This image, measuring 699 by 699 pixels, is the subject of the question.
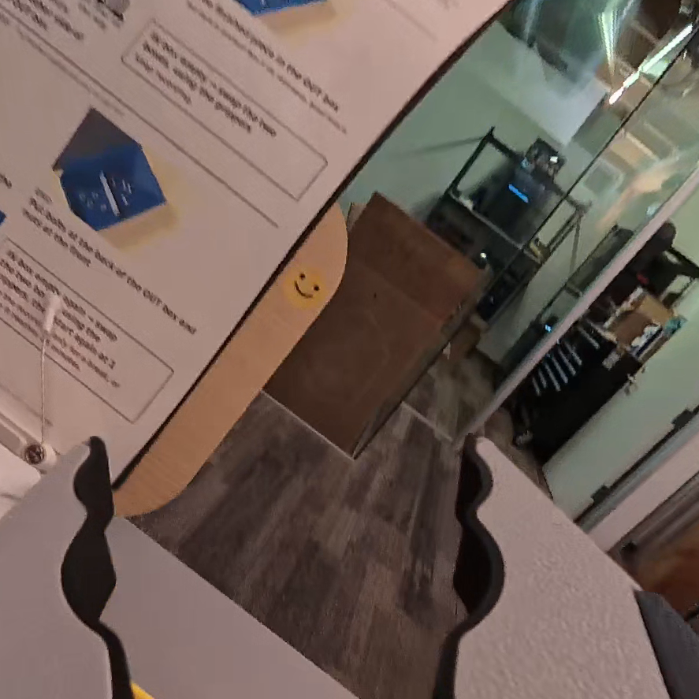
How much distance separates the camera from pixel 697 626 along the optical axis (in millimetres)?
4299

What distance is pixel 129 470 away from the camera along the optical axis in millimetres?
364

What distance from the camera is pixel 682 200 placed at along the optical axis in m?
3.685

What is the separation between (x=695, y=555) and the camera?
258.4 cm

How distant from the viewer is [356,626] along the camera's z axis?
182.5 centimetres

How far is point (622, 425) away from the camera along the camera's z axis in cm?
440.9

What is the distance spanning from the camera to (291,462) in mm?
2509

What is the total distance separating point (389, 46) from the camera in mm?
413

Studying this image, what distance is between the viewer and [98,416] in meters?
0.362
